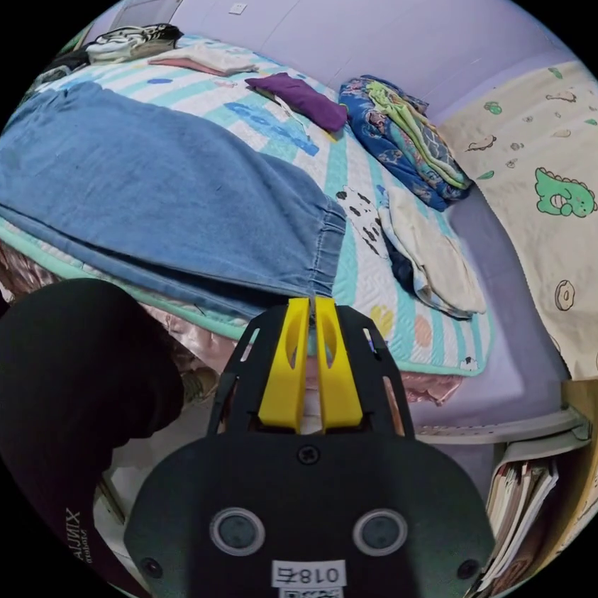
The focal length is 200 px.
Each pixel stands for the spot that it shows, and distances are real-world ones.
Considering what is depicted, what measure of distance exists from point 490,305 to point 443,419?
54.3cm

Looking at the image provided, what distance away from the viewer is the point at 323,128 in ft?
1.856

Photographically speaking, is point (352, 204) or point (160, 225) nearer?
point (160, 225)

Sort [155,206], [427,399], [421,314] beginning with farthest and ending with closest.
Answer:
[427,399], [421,314], [155,206]

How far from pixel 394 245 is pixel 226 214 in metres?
0.380

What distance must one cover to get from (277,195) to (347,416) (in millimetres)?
277

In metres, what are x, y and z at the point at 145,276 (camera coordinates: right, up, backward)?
(-0.176, 0.026, -0.192)

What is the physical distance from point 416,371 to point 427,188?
2.959 feet

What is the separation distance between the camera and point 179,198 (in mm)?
211

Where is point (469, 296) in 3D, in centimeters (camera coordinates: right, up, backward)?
(56.2, 1.2, -52.1)

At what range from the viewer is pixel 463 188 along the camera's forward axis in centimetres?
75.3

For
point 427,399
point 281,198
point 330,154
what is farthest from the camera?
point 427,399

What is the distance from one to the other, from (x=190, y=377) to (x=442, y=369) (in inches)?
30.65

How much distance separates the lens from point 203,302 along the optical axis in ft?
0.736

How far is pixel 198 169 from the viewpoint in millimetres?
230

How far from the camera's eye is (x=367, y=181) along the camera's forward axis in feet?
1.857

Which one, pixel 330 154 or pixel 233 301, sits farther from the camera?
pixel 330 154

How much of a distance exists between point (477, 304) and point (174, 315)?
0.806m

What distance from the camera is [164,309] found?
22.3 centimetres

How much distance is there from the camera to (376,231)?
18.79 inches

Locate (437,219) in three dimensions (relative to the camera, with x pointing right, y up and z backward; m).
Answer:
(0.707, 0.414, -0.841)

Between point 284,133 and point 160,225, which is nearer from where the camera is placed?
point 160,225

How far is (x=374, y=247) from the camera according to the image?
0.405 metres
